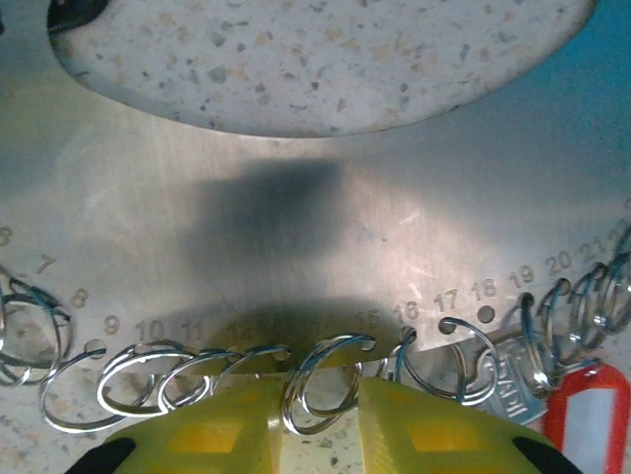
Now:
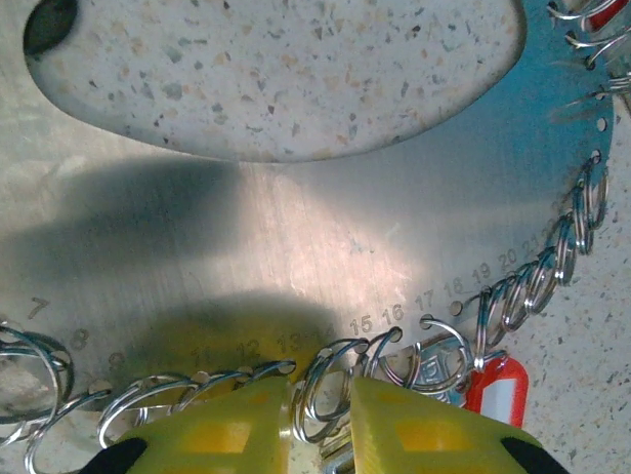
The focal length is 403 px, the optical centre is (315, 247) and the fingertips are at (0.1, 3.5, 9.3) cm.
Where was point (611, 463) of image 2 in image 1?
out of view
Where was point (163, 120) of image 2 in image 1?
[209, 104]
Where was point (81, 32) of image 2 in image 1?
[134, 27]
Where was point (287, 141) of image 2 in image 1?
[332, 117]
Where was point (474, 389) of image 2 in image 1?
[556, 396]
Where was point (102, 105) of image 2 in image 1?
[154, 93]
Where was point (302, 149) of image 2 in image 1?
[349, 125]
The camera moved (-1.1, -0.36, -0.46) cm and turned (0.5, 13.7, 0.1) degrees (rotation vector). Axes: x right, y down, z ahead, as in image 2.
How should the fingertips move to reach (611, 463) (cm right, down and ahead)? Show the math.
In image 1: out of view, so can't triangulate
Estimated depth ≈ 15.6 cm
Right of the camera ≈ 11.6 cm
Down from the camera ≈ 8.5 cm
Offset = (right, down, depth) − fingertips = (11.6, 8.5, 15.6) − (0.1, 3.5, 9.3) = (11.5, 5.0, 6.3) cm
Between the fingers? no
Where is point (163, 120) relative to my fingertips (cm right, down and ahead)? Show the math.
In image 1: (209, 104)
Lens distortion: small
Corrected for the turn = (209, 104) rotated by (-0.5, -13.7, -0.1) degrees = (97, 94)
Shift in x = 97 − 163 = -66 px
Pixels from centre = 97 − 315 = -218 px
Depth = (focal length × move right − pixels from centre × move ahead) / shift = (403 × (-1.1) − (-218) × (-0.46)) / (-66) = (-443.3 − 100.28) / (-66) = -543.58 / (-66) = 8.2 cm
Right of the camera = (x − centre x) × depth / focal length = (163 − 315) × 8.2 / 403 = -3.1 cm
Down from the camera = (y − centre y) × depth / focal length = (120 − 247) × 8.2 / 403 = -2.6 cm
Offset = (right, down, depth) − fingertips = (-3.1, -2.6, 8.2) − (0.1, 3.5, 9.3) = (-3.2, -6.1, -1.1) cm
Between the fingers? no
